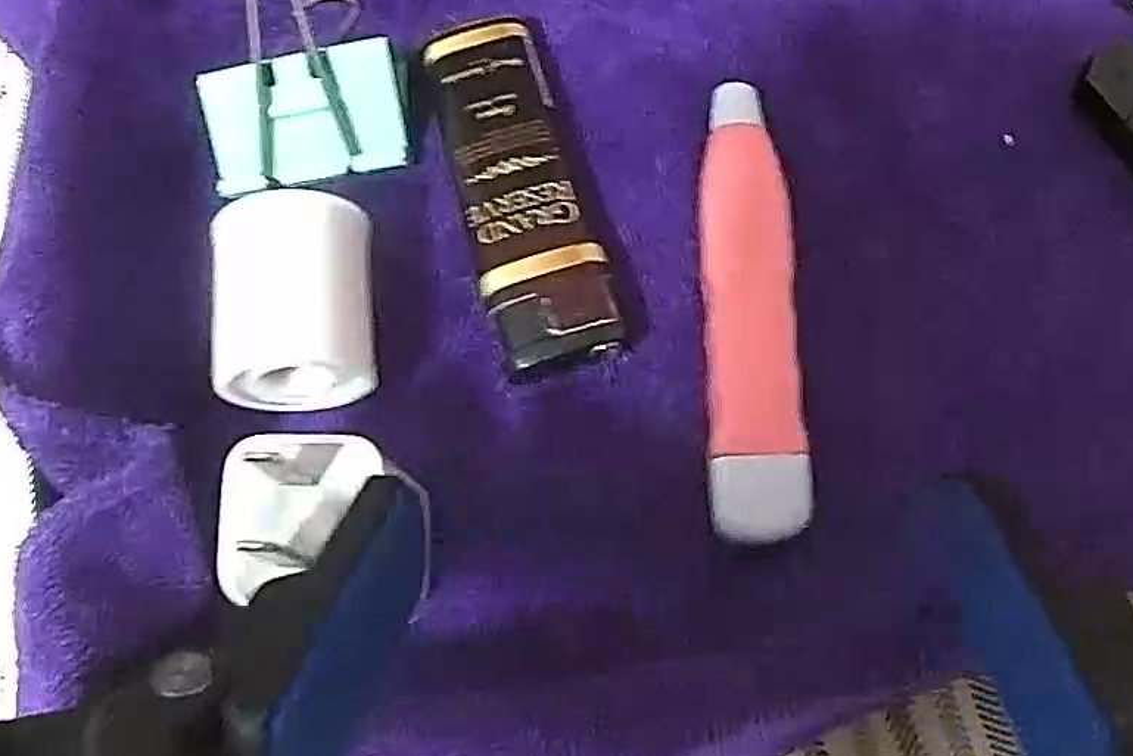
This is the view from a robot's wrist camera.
the brown Grand Reserve tube @ (542, 273) breadth: 22 mm
farther object (the white cylinder @ (289, 252) | the green binder clip @ (314, 114)): The green binder clip
camera depth of the brown Grand Reserve tube @ (542, 273): 160 mm
Euclidean distance the brown Grand Reserve tube @ (542, 273) to the white cylinder @ (289, 252): 45 mm
